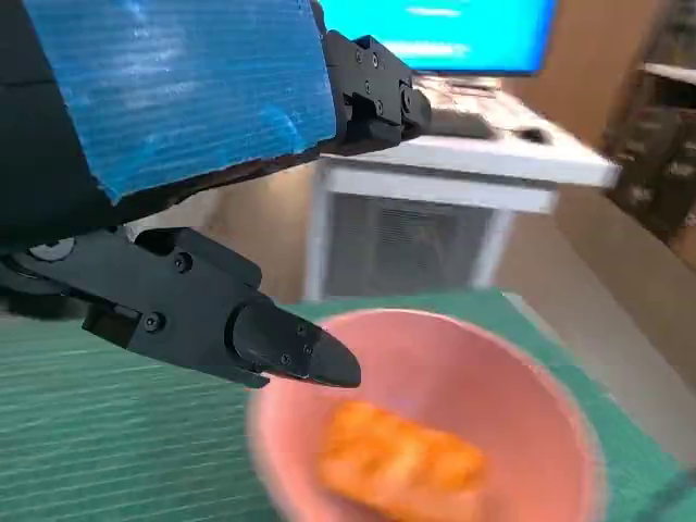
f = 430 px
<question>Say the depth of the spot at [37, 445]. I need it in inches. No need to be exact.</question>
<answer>Roughly 12 inches from the viewpoint.</answer>
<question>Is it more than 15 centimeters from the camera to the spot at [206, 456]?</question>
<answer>Yes.</answer>
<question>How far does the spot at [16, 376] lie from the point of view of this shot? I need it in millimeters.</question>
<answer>It's 349 millimeters away.</answer>
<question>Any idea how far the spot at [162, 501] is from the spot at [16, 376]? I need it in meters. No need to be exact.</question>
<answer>About 0.18 meters apart.</answer>
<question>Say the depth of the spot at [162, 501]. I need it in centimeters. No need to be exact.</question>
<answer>Roughly 28 centimeters.</answer>
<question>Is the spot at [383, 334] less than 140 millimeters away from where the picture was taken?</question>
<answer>No.</answer>
